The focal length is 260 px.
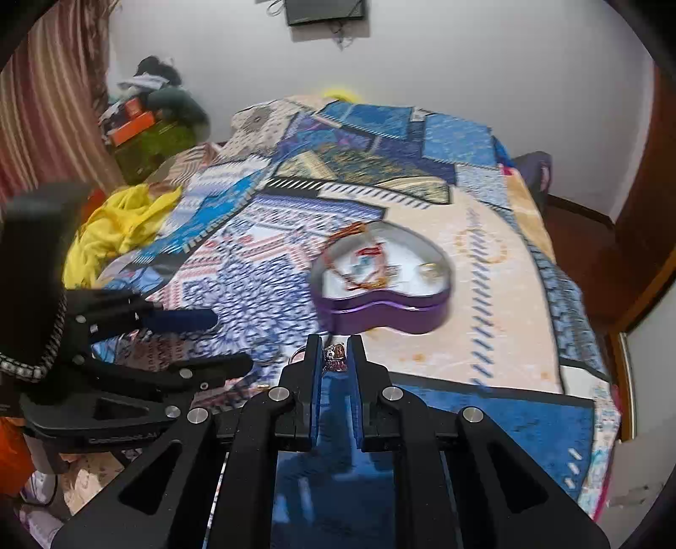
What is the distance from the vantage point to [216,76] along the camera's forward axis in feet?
3.75

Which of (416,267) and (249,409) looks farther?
(416,267)

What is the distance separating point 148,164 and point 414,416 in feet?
5.80

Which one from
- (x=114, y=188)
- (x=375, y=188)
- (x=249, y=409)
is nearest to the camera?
(x=249, y=409)

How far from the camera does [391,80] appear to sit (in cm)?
103.3

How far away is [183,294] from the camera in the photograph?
0.702 ft

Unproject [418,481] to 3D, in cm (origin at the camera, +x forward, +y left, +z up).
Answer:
(4.4, -2.0, -4.6)

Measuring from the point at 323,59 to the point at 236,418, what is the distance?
60.11 inches

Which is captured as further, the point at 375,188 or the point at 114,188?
the point at 114,188

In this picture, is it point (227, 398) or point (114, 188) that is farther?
point (114, 188)

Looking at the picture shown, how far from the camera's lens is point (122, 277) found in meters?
0.21

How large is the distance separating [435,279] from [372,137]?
1.904 feet

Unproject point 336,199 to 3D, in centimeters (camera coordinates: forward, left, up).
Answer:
(30.0, -0.9, 9.5)

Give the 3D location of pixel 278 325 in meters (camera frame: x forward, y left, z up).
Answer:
(0.194, 0.038, -0.035)

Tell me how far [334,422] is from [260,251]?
0.611ft

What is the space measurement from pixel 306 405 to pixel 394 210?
0.25 m

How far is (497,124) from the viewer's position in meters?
1.01

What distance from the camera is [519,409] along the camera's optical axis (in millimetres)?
108

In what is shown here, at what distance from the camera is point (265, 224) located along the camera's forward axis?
29.2cm

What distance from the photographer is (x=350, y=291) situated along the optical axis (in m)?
0.17

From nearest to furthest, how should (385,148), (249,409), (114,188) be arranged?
1. (249,409)
2. (385,148)
3. (114,188)

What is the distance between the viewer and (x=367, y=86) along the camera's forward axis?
42.94 inches

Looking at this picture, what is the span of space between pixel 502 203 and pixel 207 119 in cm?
179.3
